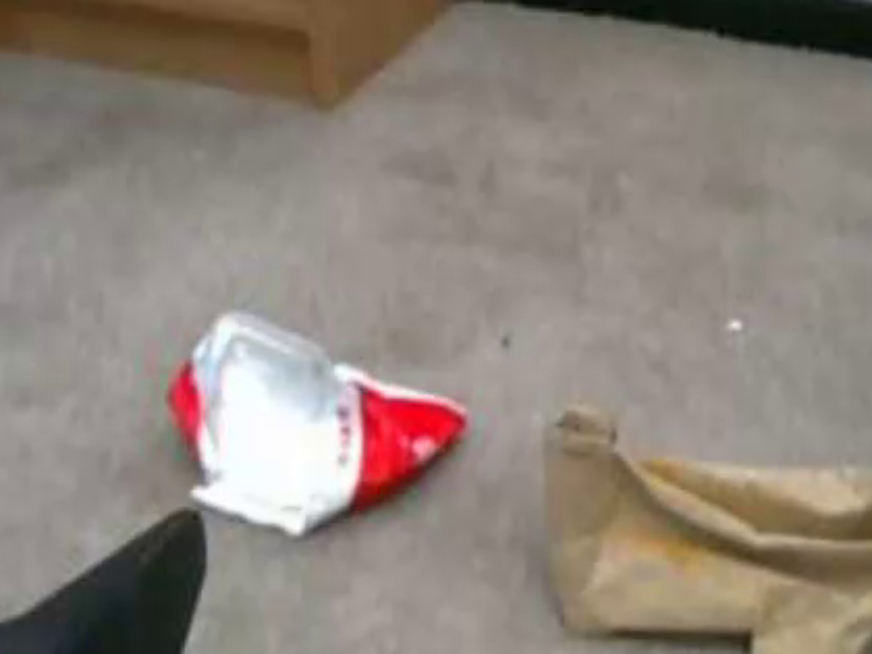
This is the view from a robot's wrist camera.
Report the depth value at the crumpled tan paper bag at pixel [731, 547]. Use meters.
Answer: 0.472 m
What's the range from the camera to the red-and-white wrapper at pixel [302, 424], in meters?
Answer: 0.536 m
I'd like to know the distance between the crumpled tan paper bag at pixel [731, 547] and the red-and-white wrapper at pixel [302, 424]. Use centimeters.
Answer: 22.5 cm
